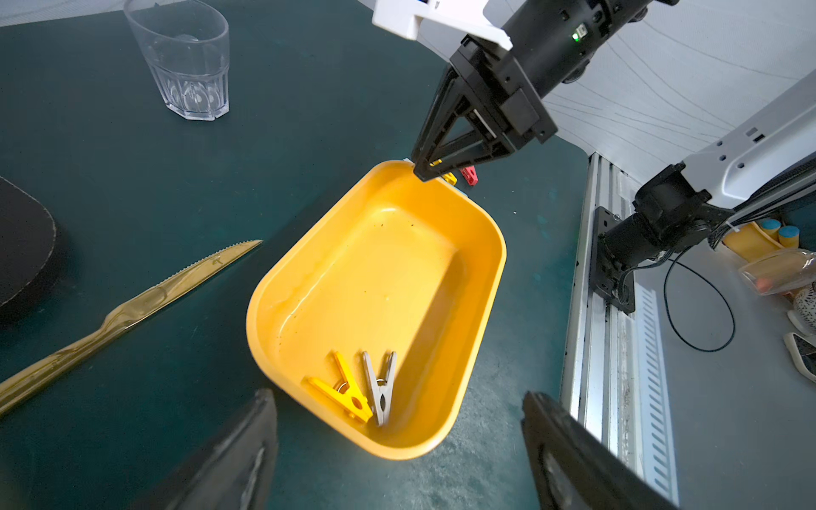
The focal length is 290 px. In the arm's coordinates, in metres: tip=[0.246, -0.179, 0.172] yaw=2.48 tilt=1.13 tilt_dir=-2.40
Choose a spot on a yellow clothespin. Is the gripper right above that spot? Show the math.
Yellow clothespin: pixel (349, 399)
Going straight down, the gripper lands at: (353, 435)
Offset right in the image ≈ 0.006 m
Offset up in the image ≈ 0.027 m
Image right, in the arm's axes = (cos(yaw), sin(yaw)) = (cos(2.48), sin(2.48)) = (-0.789, 0.614)
Image up, in the arm's axes = (-sin(yaw), cos(yaw)) = (-0.614, -0.789)
Move = offset right × image right + offset up × image up = 0.006 × (-0.789, 0.614) + 0.027 × (-0.614, -0.789) = (-0.021, -0.018) m
Target = tip + move = (0.246, -0.179) + (-0.021, -0.018) = (0.225, -0.197) m
Length of the move = √((-0.021)² + (-0.018)²) = 0.028 m
Lined up (within 0.02 m)? 0.028 ≥ 0.02, so no
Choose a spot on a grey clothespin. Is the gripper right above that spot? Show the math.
Grey clothespin: pixel (381, 392)
Going straight down, the gripper lands at: (353, 435)
Offset right in the image ≈ 0.031 m
Offset up in the image ≈ 0.034 m
Image right, in the arm's axes = (cos(yaw), sin(yaw)) = (cos(2.48), sin(2.48)) = (-0.789, 0.614)
Image up, in the arm's axes = (-sin(yaw), cos(yaw)) = (-0.614, -0.789)
Move = offset right × image right + offset up × image up = 0.031 × (-0.789, 0.614) + 0.034 × (-0.614, -0.789) = (-0.045, -0.008) m
Target = tip + move = (0.246, -0.179) + (-0.045, -0.008) = (0.201, -0.187) m
Length of the move = √((-0.045)² + (-0.008)²) = 0.046 m
Lined up (within 0.02 m)? 0.046 ≥ 0.02, so no
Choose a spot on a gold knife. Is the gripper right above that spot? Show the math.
Gold knife: pixel (134, 310)
Going straight down, the gripper lands at: (353, 435)
Offset right in the image ≈ -0.162 m
Offset up in the image ≈ 0.075 m
Image right, in the arm's axes = (cos(yaw), sin(yaw)) = (cos(2.48), sin(2.48)) = (-0.789, 0.614)
Image up, in the arm's axes = (-sin(yaw), cos(yaw)) = (-0.614, -0.789)
Move = offset right × image right + offset up × image up = -0.162 × (-0.789, 0.614) + 0.075 × (-0.614, -0.789) = (0.082, -0.159) m
Target = tip + move = (0.246, -0.179) + (0.082, -0.159) = (0.328, -0.338) m
Length of the move = √(0.082² + (-0.159)²) = 0.179 m
Lined up (within 0.02 m)? 0.179 ≥ 0.02, so no
